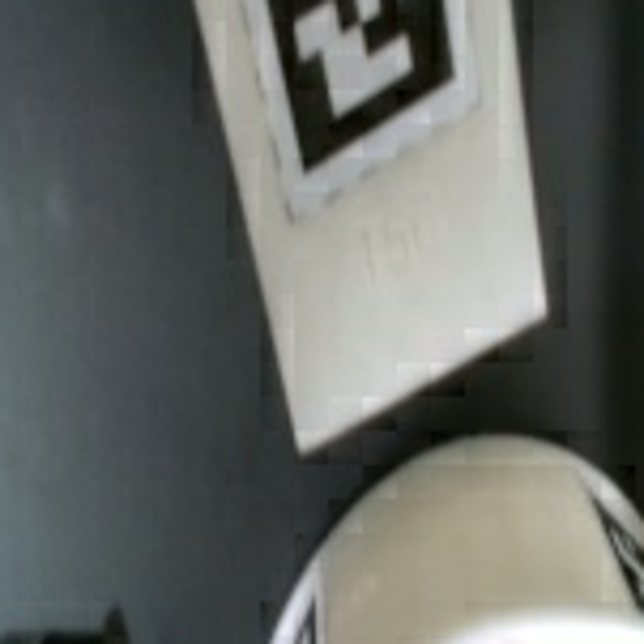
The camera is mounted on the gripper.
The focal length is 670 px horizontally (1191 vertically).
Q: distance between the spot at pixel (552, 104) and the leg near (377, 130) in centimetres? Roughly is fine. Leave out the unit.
5
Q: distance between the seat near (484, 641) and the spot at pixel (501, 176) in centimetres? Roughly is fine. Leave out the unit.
4
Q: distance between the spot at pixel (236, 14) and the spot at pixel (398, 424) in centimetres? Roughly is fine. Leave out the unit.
6
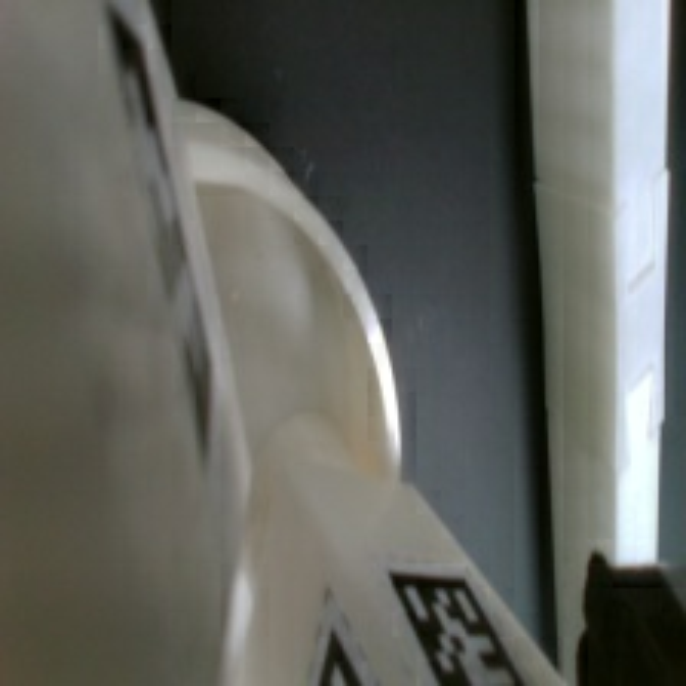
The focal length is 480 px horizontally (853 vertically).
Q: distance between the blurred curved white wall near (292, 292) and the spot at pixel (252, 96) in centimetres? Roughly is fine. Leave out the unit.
4
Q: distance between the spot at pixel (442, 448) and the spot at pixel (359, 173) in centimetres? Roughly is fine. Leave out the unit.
6
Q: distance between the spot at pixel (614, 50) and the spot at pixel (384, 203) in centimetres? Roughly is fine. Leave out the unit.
6
